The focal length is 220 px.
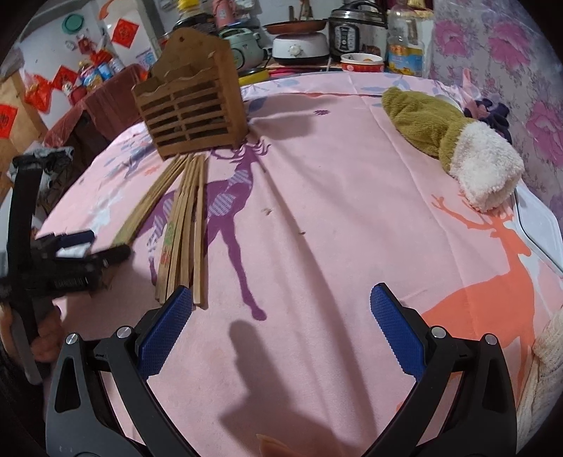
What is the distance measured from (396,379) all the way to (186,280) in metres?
0.158

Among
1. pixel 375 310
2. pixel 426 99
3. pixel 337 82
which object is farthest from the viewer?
pixel 337 82

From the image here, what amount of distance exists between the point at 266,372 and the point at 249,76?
2.168ft

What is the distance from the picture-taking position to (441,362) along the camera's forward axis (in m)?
0.045

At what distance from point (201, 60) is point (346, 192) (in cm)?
27.3

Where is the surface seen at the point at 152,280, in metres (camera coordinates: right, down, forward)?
(-0.111, 0.048, 0.157)

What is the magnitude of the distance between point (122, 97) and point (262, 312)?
2112mm

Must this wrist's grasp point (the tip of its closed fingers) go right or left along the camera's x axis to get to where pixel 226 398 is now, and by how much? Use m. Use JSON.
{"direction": "left", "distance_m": 0.034}

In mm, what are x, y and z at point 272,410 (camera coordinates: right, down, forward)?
(-5, 104, 88)

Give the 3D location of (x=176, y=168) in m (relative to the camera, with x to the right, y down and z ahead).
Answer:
(-0.144, -0.078, 0.265)

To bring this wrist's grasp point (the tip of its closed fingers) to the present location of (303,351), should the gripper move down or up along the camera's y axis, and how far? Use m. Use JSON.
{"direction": "down", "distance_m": 0.036}

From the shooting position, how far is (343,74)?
1.350ft

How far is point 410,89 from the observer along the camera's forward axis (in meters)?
0.355

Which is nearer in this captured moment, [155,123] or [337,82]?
[155,123]

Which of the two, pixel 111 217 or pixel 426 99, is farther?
pixel 111 217

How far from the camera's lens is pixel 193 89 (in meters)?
0.217

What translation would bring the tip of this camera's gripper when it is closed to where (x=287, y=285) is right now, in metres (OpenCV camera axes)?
(0.003, 0.003, 0.008)

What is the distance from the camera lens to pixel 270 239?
0.162 m

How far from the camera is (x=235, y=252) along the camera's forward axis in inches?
6.37

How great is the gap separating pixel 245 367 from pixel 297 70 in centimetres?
87.9

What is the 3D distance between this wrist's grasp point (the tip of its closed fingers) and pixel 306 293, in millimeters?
16

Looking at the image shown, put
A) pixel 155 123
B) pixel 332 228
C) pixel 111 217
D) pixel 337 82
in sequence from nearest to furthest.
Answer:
1. pixel 332 228
2. pixel 111 217
3. pixel 155 123
4. pixel 337 82

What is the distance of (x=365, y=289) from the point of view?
0.126 meters

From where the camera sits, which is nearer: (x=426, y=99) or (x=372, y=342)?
(x=372, y=342)

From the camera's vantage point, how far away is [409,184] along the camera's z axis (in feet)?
0.586

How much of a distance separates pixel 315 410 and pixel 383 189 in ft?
0.586

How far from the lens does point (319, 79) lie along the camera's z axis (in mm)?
412
